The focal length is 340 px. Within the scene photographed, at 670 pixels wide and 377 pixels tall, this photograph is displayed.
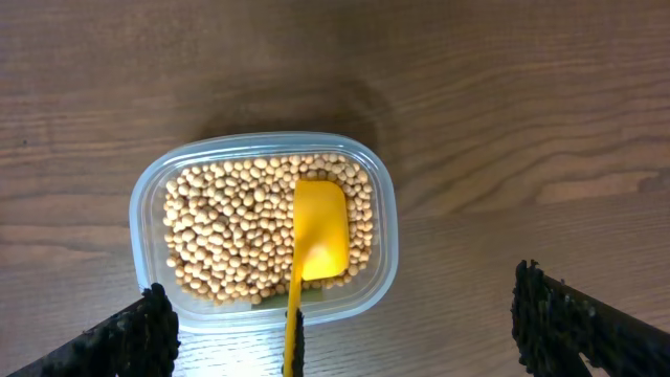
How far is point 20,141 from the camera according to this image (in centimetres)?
25.7

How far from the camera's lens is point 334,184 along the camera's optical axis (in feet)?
0.728

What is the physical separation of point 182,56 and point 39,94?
0.364 ft

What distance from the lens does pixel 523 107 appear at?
301mm

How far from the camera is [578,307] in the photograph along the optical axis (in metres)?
0.072

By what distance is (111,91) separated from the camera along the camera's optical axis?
26.2 cm

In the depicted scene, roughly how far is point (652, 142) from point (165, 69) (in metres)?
0.439

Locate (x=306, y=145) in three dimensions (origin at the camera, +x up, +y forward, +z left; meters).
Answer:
(0.026, 0.214, 0.016)

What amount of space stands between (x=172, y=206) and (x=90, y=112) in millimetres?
119

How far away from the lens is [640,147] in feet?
1.038

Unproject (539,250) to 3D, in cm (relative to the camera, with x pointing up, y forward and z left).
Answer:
(-5.9, 31.3, -19.3)

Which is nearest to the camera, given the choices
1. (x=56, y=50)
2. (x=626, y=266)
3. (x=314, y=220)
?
(x=314, y=220)

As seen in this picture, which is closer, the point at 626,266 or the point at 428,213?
the point at 428,213

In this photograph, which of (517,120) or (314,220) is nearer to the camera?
(314,220)

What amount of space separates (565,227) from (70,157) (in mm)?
429

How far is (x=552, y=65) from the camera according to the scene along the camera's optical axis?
301 millimetres

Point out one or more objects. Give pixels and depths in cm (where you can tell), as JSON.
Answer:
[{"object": "beans", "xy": [231, 230], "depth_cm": 21.9}, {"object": "clear tub", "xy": [148, 211]}, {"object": "scoop", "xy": [319, 230], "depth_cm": 20.8}]

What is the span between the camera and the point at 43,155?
26.0 centimetres
